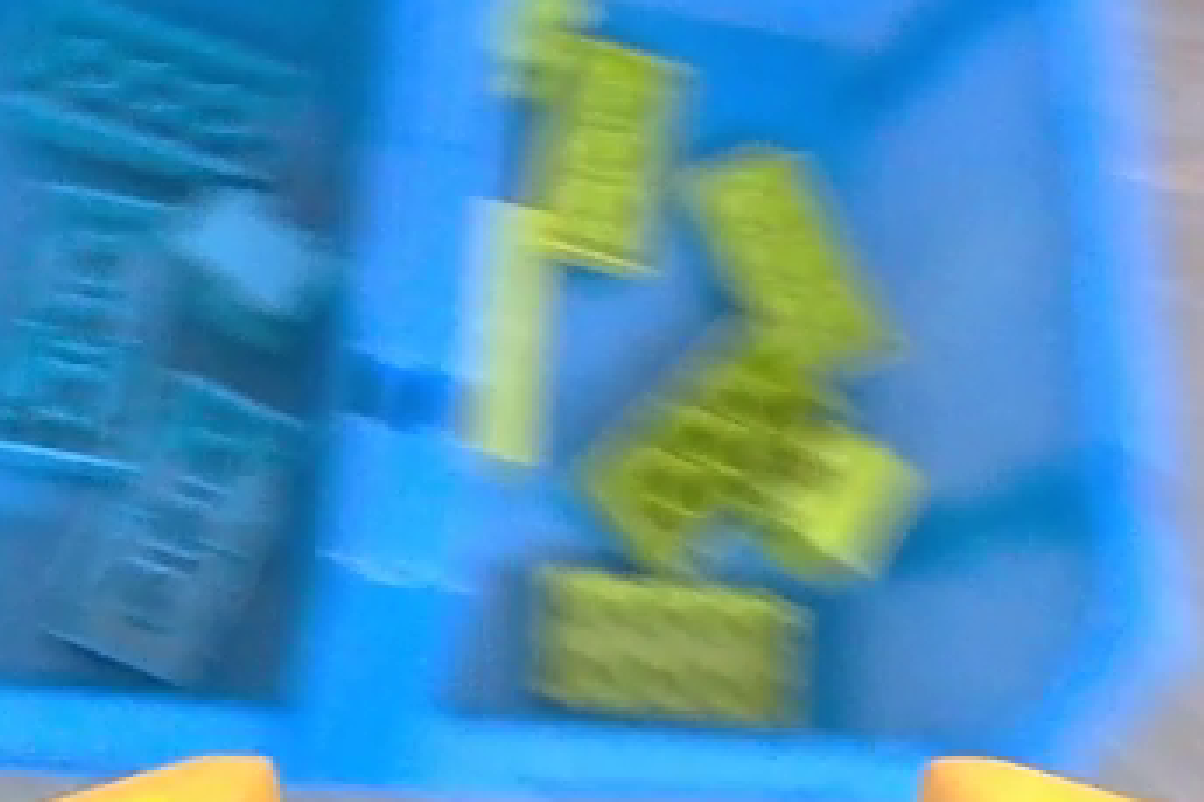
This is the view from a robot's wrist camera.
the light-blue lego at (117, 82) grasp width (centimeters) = 3.7
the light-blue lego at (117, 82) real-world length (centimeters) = 6.6
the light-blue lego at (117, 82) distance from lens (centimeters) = 33.4
